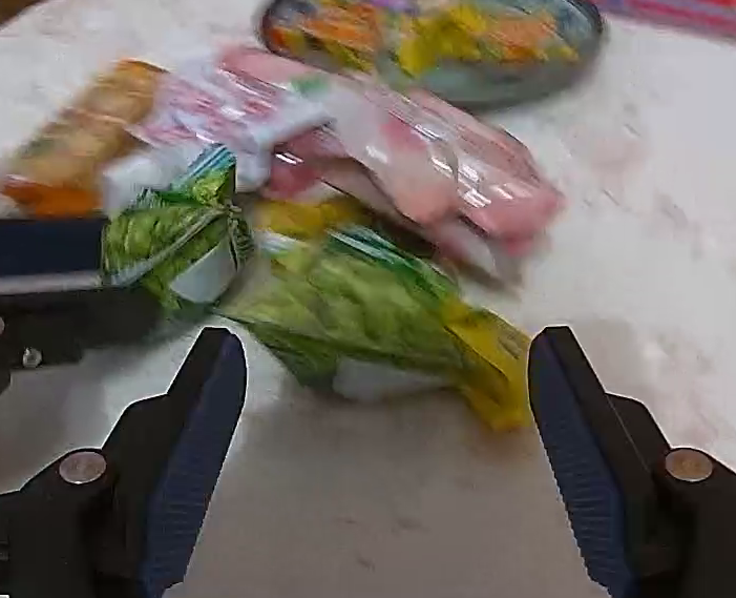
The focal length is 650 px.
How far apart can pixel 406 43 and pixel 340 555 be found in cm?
21.5

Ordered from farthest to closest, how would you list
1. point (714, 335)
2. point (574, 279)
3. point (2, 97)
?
point (2, 97) → point (574, 279) → point (714, 335)

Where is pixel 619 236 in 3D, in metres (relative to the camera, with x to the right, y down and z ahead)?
(0.085, -0.019, 0.207)

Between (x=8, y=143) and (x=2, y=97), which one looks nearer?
(x=8, y=143)

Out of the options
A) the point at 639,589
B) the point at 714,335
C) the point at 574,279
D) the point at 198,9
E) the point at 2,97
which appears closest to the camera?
the point at 639,589

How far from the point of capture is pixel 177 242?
6.60 inches

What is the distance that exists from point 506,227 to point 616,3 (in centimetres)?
26.2

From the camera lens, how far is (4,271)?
0.16m

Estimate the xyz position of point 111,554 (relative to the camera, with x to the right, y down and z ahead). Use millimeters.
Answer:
(-31, 32, 71)

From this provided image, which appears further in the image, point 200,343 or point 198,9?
point 198,9

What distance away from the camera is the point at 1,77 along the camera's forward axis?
0.31 meters

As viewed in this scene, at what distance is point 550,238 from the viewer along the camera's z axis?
208 millimetres

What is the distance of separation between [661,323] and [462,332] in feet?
0.23

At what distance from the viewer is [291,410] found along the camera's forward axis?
0.555 feet

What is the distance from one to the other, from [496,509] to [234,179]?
117 millimetres

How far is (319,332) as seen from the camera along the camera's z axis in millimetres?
142

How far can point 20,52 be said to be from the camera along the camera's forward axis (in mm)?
330

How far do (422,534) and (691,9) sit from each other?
0.33m

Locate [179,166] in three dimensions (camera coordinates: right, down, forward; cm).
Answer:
(-6.3, -4.3, 20.6)

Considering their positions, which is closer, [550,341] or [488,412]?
[550,341]

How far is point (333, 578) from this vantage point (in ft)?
0.45

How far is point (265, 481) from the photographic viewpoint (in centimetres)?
15.6

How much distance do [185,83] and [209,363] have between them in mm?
158
